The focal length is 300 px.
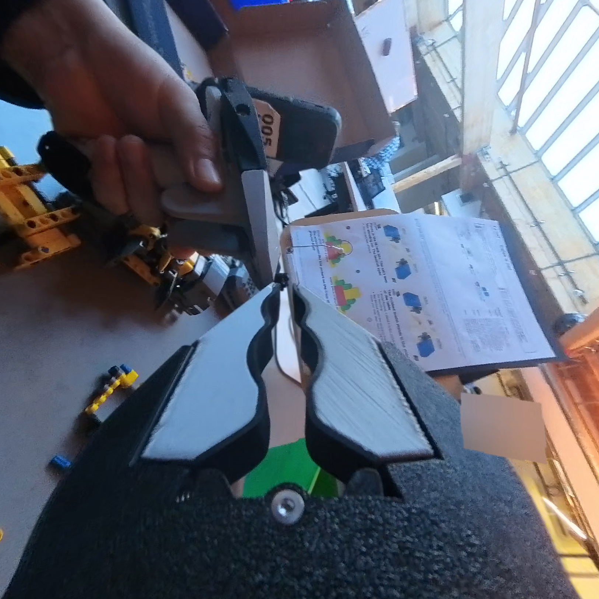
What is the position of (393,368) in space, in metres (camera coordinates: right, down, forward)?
(0.027, 0.021, 0.087)

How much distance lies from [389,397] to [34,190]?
0.892ft

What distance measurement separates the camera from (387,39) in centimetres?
262.5

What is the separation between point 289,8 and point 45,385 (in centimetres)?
77.8

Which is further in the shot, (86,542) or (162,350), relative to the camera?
(162,350)

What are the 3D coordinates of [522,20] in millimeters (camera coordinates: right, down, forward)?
(3627, -4510, 5280)

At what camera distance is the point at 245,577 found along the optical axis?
4.1 centimetres

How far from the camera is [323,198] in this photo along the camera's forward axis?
4587 millimetres

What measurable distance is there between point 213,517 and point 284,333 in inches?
19.76

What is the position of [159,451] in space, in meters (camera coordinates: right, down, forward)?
(-0.030, 0.033, 0.061)

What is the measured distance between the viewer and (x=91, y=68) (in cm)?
17.1

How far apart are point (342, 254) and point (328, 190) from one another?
4.647 meters

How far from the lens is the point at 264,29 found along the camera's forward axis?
25.35 inches

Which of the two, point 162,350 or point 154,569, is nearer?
point 154,569

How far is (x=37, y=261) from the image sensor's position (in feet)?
0.675

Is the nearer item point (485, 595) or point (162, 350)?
point (485, 595)

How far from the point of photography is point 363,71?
634 mm

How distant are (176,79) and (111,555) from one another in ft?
0.706

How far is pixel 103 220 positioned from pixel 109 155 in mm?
87

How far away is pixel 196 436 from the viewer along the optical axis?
0.212ft

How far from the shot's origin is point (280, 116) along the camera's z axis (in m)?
0.239
